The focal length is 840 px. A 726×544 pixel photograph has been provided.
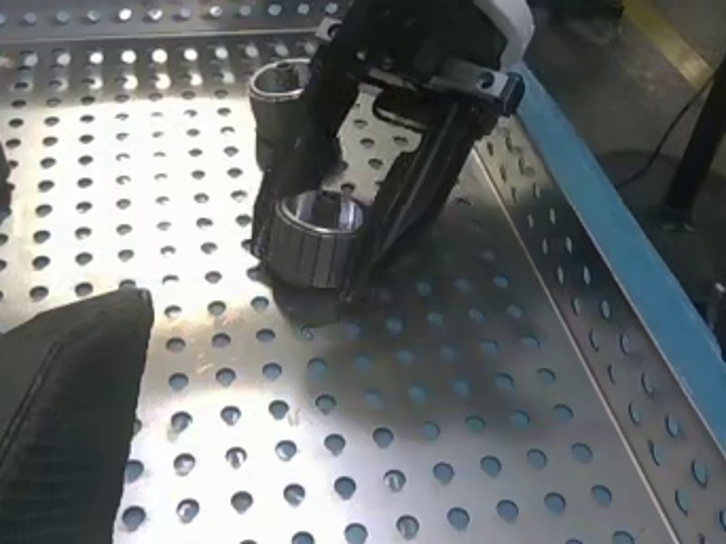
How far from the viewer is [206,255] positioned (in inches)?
11.40

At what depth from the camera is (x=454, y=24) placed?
267 mm

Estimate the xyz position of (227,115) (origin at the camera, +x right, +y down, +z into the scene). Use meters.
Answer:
(-0.057, -0.066, 0.349)

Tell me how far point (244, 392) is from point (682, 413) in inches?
4.94

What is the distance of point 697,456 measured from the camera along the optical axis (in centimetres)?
22.4

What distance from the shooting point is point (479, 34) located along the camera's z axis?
26.8 cm

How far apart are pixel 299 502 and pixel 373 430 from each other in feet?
0.102

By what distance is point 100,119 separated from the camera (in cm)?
33.8

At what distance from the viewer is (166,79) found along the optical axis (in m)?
0.359

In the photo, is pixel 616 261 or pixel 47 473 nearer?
pixel 47 473

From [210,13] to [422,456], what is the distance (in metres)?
0.247

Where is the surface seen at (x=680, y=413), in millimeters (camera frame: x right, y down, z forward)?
(88, 39, 231)

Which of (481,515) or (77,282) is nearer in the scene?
(481,515)

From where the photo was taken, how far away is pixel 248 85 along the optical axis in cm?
32.9

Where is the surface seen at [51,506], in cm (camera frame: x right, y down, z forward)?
(-2.7, 2.1, 7.2)

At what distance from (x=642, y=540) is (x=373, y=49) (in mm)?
173

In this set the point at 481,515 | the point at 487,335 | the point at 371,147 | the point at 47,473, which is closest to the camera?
the point at 47,473

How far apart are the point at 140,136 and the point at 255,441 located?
15.1 centimetres

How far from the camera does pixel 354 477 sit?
23.2 centimetres

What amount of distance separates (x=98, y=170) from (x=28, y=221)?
3.5cm

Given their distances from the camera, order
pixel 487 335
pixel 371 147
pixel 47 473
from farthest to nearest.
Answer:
pixel 371 147 > pixel 487 335 > pixel 47 473

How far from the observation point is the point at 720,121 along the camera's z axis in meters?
1.248
